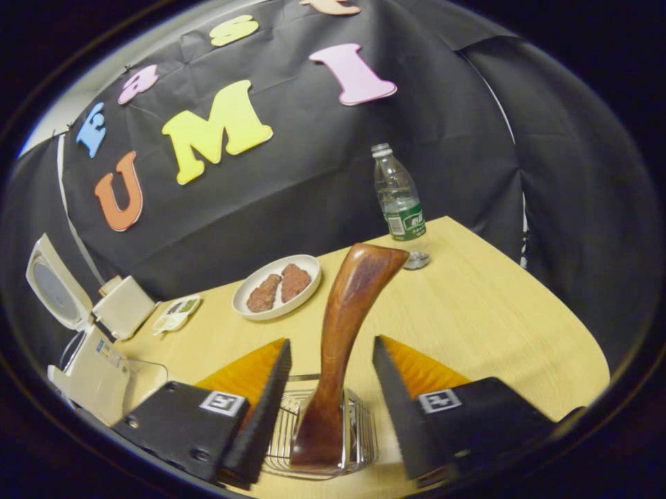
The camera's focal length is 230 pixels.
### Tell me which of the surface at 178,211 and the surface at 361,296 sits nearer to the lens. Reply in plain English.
The surface at 361,296 is the nearer one.

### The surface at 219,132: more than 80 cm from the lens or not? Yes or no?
No.

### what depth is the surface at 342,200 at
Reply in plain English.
I'd estimate 60.0 cm.

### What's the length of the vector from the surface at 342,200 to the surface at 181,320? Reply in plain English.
roughly 56.2 cm

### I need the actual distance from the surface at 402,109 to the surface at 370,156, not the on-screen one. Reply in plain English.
They're about 19.6 cm apart.

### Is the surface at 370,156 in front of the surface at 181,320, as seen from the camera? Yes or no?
No.

